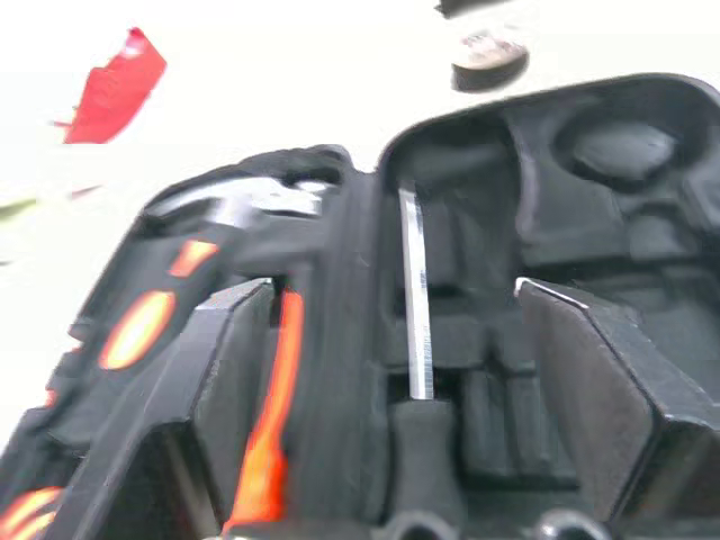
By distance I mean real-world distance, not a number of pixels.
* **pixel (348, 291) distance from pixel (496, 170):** 8 cm
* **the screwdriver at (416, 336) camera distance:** 15 cm
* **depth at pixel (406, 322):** 16 cm
